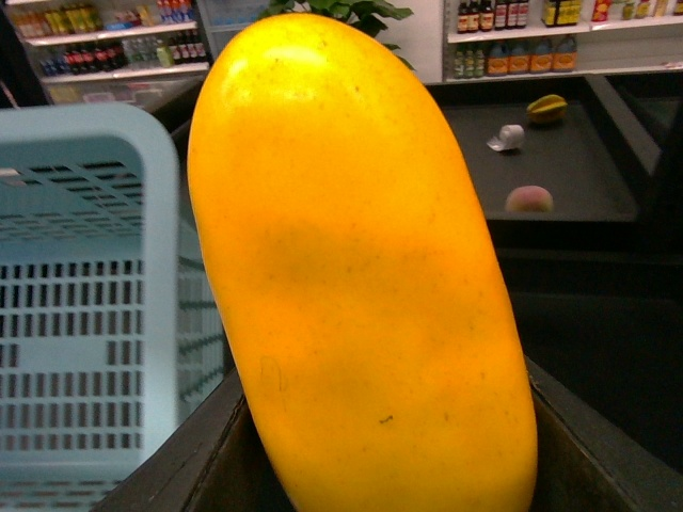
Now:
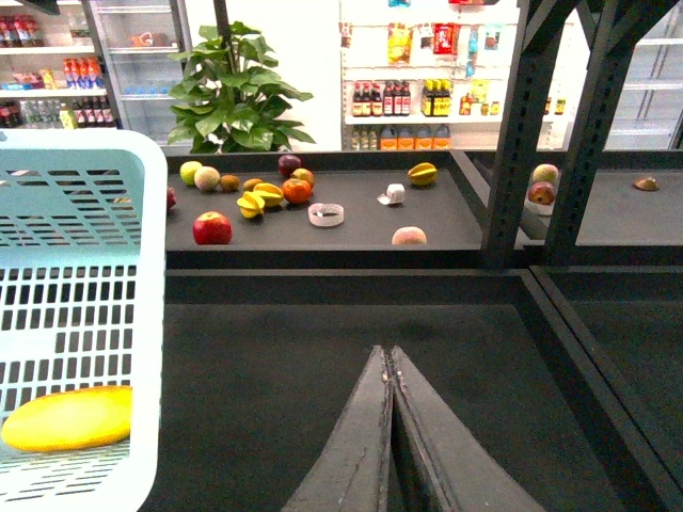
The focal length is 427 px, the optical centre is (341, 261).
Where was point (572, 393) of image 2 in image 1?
out of view
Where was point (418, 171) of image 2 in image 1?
[542, 106]
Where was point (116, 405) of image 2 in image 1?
hidden
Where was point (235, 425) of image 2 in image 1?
hidden
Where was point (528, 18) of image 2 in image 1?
out of view
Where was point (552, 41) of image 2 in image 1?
out of view
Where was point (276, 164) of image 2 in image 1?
hidden
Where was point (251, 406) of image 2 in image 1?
hidden
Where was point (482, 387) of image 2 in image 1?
[630, 423]
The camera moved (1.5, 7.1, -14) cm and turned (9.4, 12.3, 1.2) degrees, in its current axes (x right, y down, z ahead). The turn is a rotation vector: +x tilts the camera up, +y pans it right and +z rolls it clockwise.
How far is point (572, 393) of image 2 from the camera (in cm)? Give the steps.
In image 1: out of view, so can't triangulate
Depth by eye: about 61.6 cm
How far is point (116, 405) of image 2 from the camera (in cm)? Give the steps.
In image 1: hidden, so can't triangulate
Depth by eye: about 40.4 cm
